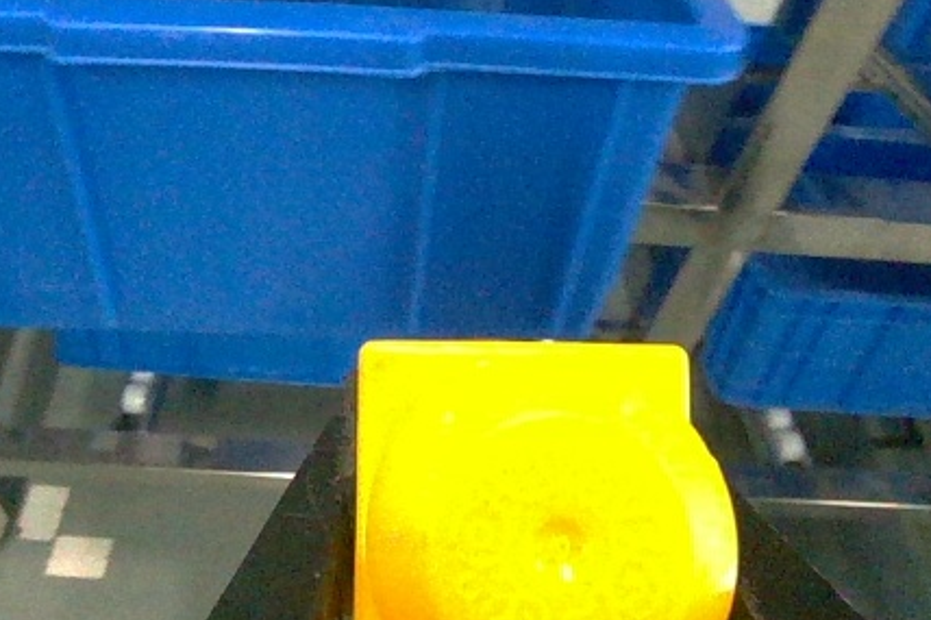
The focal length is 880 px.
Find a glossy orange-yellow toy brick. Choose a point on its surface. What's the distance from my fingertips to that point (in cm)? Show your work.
Where the fingertips would meet: at (489, 457), depth ≈ 10.0 cm
Glossy orange-yellow toy brick: at (544, 575), depth ≈ 6.4 cm
Forward = object depth - fingertip depth = 6.4 - 10.0 = -3.6 cm
Right of the fingertips ≈ 0.1 cm
Down from the fingertips ≈ 0.1 cm
Distance = √(forward² + right² + down²) = √((-3.6)² + 0.1² + 0.1²) = 3.6 cm
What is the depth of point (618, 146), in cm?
33.1
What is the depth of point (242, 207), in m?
0.346
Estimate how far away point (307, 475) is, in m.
0.080
